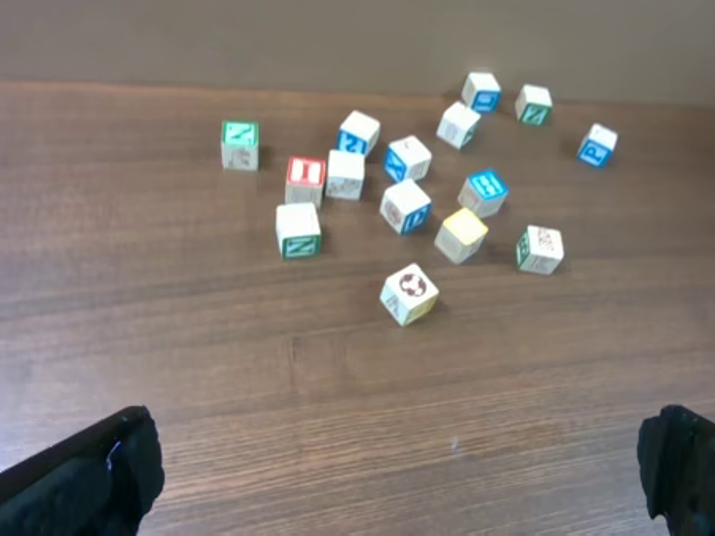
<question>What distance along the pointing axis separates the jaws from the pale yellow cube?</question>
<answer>Looks like 32 centimetres.</answer>
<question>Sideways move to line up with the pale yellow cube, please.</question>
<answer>Looks like 4 centimetres to the right.</answer>
